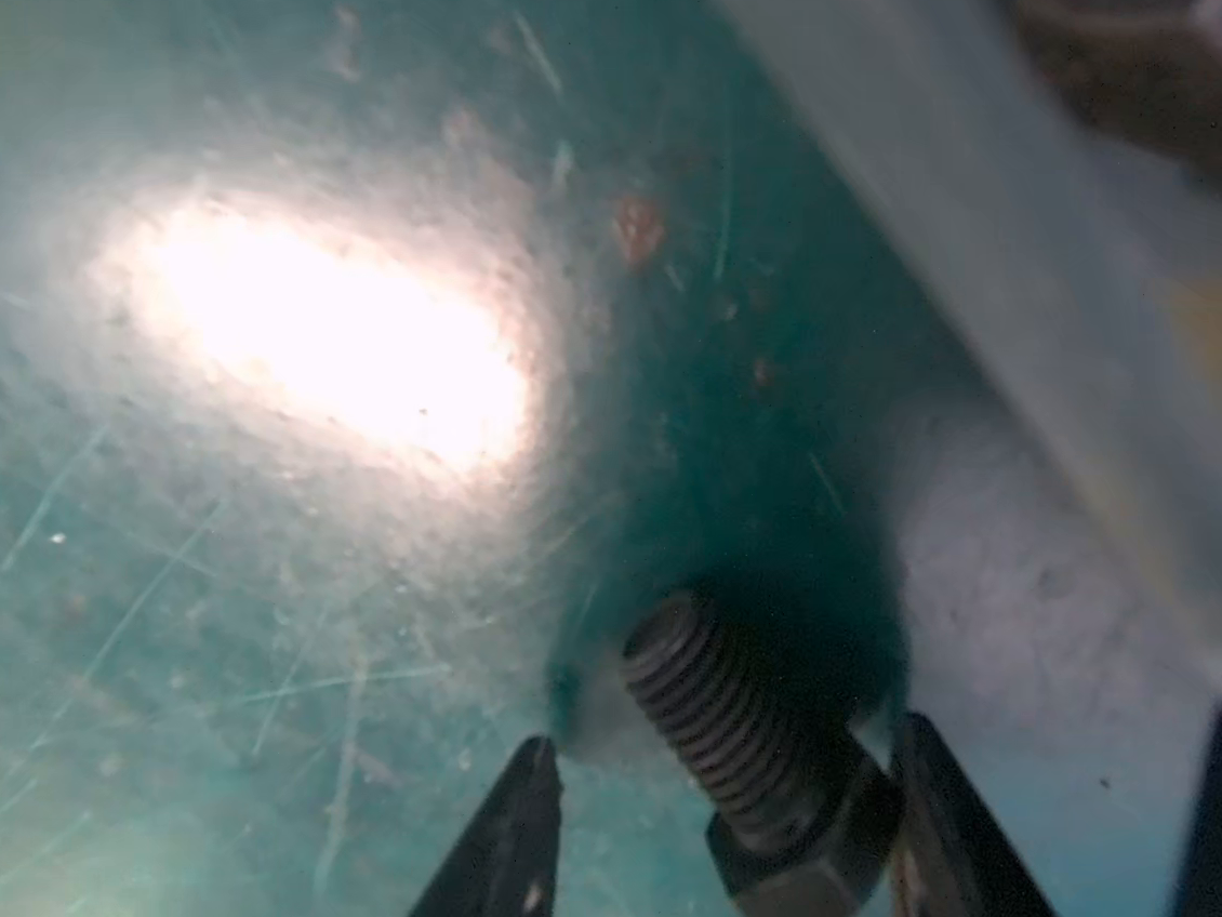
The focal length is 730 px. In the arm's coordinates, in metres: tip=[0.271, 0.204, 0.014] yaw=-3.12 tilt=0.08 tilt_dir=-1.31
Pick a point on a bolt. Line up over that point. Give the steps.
Bolt: pixel (807, 801)
Where the gripper would land: (688, 799)
Error right in the image ≈ 0.014 m
Error up in the image ≈ 0.010 m
Image right, in the arm's axes = (cos(yaw), sin(yaw)) = (cos(-3.12), sin(-3.12)) = (-1.000, -0.022)
Image up, in the arm's axes = (-sin(yaw), cos(yaw)) = (0.022, -1.000)
Move = error right * image right + error up * image up = 0.014 * (-1.000, -0.022) + 0.010 * (0.022, -1.000) = (-0.014, -0.010) m
Goal = tip + move = (0.271, 0.204) + (-0.014, -0.010) = (0.257, 0.194) m
Length of the move = sqrt((-0.014)^2 + (-0.010)^2) = 0.017 m
Lined up before moving (within 0.02 m)? 0.017 < 0.02, so yes
